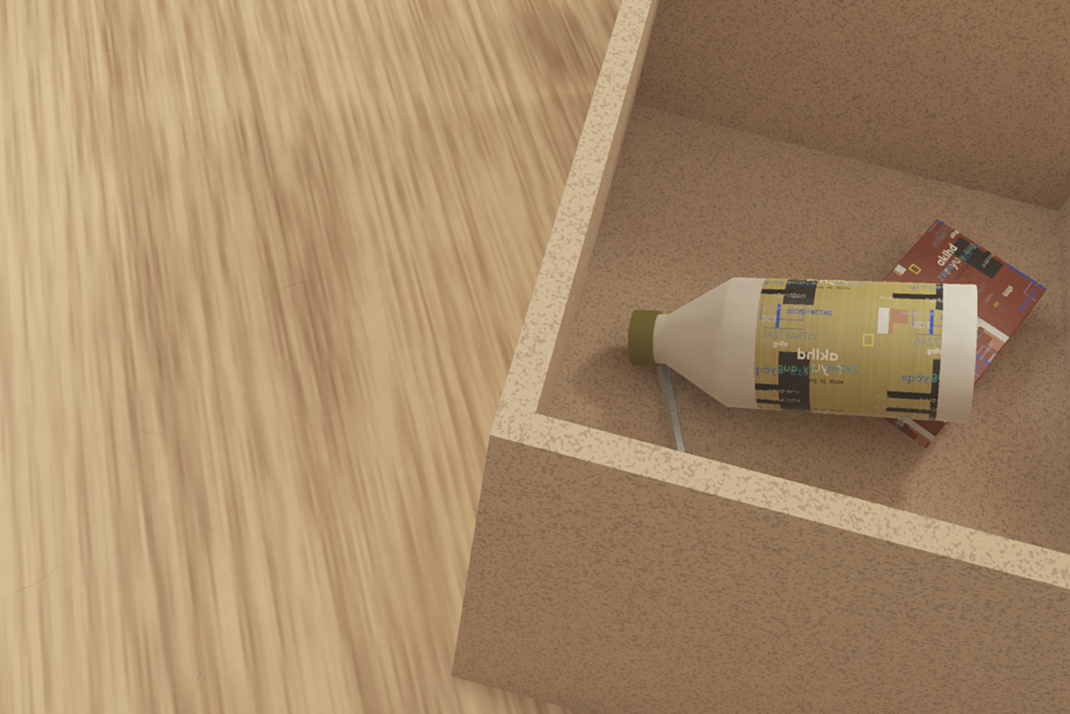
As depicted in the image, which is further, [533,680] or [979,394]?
[979,394]

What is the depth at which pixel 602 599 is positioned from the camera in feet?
1.341

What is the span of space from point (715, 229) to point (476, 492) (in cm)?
22.8

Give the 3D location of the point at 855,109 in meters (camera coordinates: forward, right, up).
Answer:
(0.694, 0.196, 0.151)

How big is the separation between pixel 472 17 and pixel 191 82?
191mm

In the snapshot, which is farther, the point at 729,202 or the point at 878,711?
the point at 729,202

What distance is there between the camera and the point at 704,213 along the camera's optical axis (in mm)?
685

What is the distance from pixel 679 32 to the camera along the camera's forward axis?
67.8cm

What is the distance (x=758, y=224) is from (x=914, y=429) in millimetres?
158

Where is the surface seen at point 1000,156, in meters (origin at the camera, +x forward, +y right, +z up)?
(0.696, 0.285, 0.123)

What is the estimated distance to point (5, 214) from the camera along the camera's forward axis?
0.630 meters

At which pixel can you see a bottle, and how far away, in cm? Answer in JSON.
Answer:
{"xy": [822, 346], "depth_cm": 54.4}

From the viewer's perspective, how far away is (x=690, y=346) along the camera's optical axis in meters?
0.574

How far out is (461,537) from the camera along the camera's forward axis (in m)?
0.553

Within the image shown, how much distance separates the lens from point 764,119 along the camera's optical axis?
71.7 centimetres

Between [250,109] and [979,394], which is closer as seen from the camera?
[979,394]

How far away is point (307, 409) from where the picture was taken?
583mm

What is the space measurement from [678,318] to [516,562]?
22.1 centimetres
